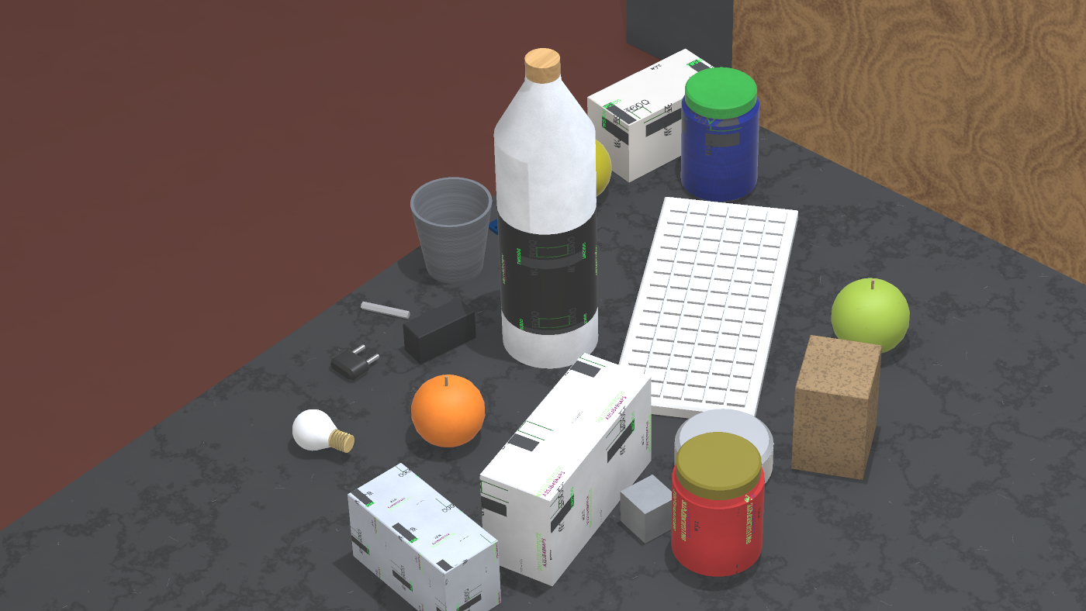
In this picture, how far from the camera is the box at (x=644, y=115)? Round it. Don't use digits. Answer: two hundred seventy centimetres
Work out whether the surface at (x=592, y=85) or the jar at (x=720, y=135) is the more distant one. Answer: the surface at (x=592, y=85)
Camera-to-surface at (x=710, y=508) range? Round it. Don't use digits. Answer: two hundred twenty-six centimetres
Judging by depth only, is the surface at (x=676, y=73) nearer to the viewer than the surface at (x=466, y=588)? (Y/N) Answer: N
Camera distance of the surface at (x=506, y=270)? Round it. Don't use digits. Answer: two hundred forty-seven centimetres
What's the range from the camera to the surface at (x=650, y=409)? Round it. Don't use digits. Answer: two hundred thirty-eight centimetres
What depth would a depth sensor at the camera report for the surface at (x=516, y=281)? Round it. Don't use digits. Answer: two hundred forty-seven centimetres
